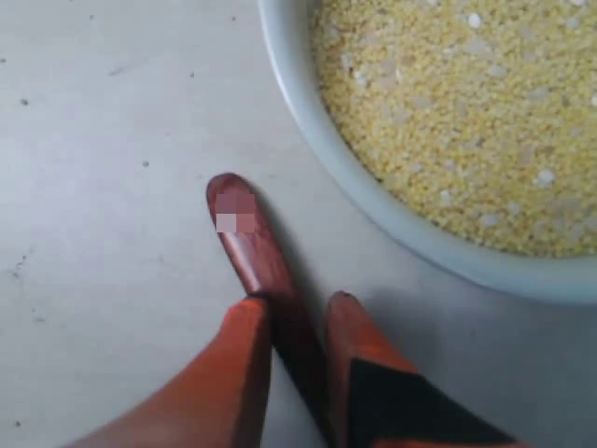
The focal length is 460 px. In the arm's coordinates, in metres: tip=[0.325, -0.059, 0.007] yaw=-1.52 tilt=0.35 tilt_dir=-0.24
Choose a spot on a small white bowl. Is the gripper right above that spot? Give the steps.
Small white bowl: at (566, 280)
Where the gripper would land: (303, 323)
Error right in the picture ≈ 0.044 m
Error up in the picture ≈ 0.019 m
Picture right, in the arm's axes = (cos(yaw), sin(yaw)) = (cos(-1.52), sin(-1.52)) = (0.051, -0.999)
Picture up, in the arm's axes = (-sin(yaw), cos(yaw)) = (0.999, 0.051)
Move = error right × picture right + error up × picture up = 0.044 × (0.051, -0.999) + 0.019 × (0.999, 0.051) = (0.021, -0.043) m
Goal = tip + move = (0.325, -0.059) + (0.021, -0.043) = (0.346, -0.102) m
Distance to move = √(0.021² + (-0.043)²) = 0.048 m
Lined up (within 0.02 m)? 0.048 ≥ 0.02, so no
